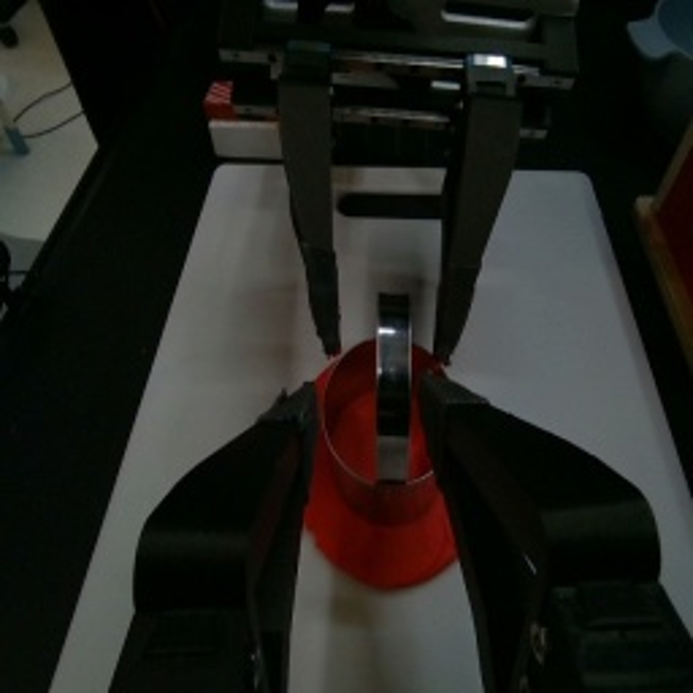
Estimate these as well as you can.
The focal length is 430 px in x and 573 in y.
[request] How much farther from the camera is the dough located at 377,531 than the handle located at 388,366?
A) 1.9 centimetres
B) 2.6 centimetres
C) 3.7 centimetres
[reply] C
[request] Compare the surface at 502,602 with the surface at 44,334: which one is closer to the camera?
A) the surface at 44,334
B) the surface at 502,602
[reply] B
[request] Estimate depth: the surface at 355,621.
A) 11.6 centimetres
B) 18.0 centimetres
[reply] B
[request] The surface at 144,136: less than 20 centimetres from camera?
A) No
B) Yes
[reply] A
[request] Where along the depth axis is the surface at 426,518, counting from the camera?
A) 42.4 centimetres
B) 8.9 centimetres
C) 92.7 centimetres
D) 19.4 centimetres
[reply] D
